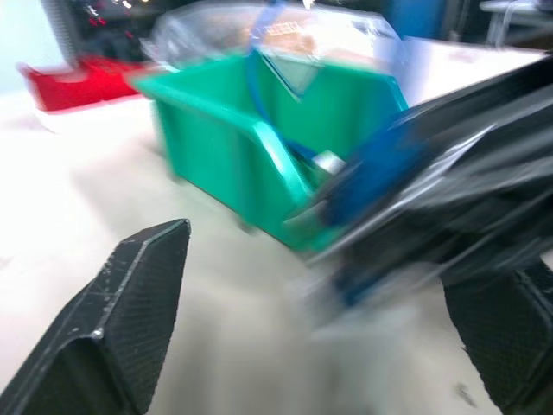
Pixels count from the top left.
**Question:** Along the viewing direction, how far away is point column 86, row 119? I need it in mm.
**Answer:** 366 millimetres

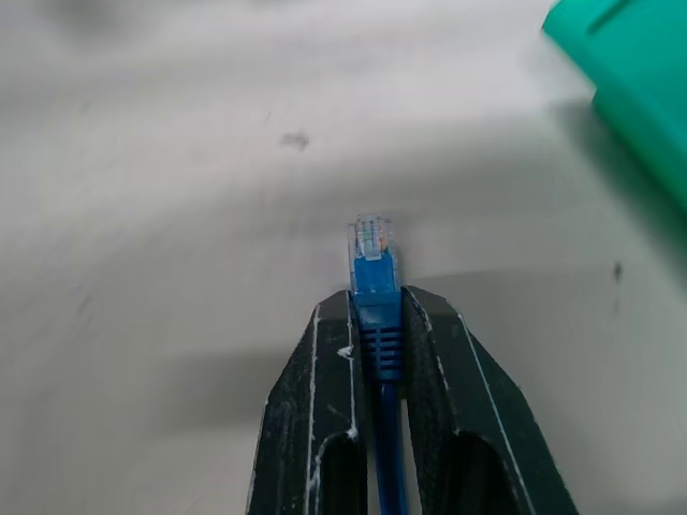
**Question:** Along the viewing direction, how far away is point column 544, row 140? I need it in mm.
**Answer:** 131 millimetres

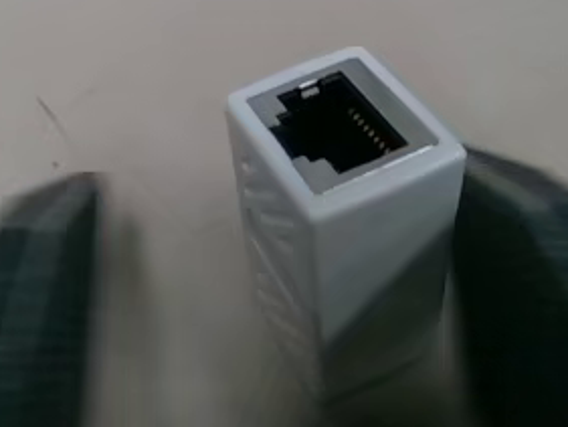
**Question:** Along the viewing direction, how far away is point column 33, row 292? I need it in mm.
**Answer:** 72 millimetres

